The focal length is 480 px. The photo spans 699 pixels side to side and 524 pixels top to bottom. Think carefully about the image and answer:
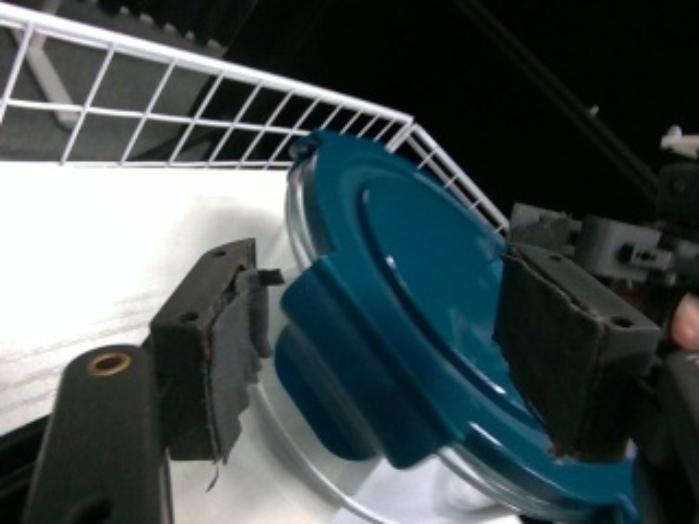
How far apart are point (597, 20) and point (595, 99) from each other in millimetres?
164

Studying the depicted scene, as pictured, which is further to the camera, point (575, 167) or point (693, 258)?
point (575, 167)

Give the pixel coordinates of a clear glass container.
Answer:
(354, 492)

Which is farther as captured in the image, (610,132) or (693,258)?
(610,132)

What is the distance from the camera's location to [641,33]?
986 mm

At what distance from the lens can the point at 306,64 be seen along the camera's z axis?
1.31m

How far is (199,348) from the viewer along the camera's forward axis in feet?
0.23

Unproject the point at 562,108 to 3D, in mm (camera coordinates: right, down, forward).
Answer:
(451, -327, 1015)

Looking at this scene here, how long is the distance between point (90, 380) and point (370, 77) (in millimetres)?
1279

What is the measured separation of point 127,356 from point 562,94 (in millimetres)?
1123

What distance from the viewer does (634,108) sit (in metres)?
1.00

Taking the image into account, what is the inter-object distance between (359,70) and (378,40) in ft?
0.29

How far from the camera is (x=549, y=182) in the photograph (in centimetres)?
105.1

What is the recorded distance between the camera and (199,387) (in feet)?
0.23

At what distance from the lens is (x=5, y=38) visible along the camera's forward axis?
1.46m

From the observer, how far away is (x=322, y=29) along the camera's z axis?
1.27 meters

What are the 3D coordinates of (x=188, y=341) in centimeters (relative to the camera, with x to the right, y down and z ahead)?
(-2.4, 1.2, 6.9)
